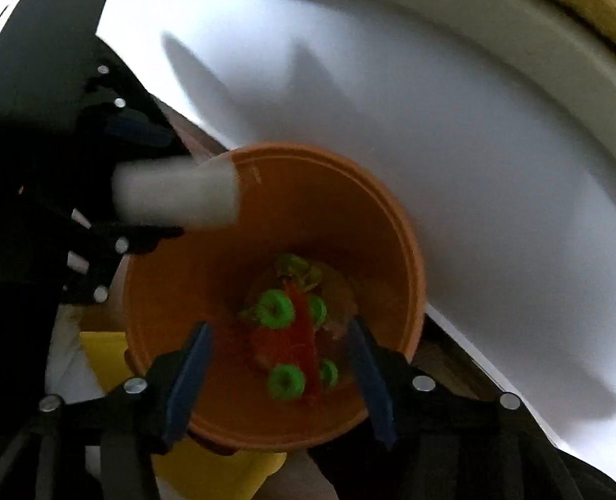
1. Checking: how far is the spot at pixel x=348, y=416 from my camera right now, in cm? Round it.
Approx. 19 centimeters.
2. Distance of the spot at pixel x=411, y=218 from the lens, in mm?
Approx. 236 millimeters.
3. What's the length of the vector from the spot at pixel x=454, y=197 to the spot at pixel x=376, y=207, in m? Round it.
Approx. 0.07 meters.
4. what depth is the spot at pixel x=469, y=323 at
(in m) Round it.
Approx. 0.30 meters.
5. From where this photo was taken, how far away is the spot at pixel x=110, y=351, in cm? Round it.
Approx. 29 centimeters.
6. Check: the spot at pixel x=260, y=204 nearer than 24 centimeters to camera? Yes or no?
No.
